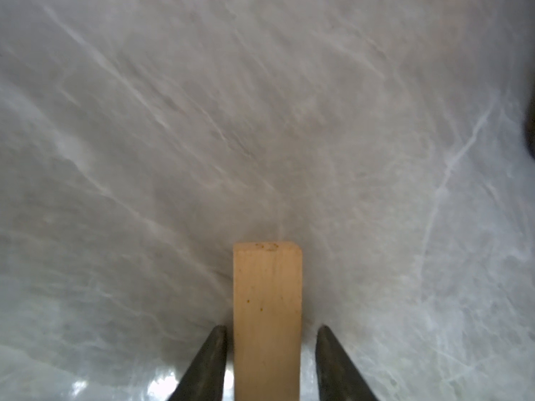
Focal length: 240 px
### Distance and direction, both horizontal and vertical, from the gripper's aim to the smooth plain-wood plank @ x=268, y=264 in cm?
left by 0.1 cm / up by 3.2 cm

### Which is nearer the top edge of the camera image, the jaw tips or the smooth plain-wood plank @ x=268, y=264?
the smooth plain-wood plank @ x=268, y=264

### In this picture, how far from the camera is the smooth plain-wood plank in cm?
approx. 8.5 cm

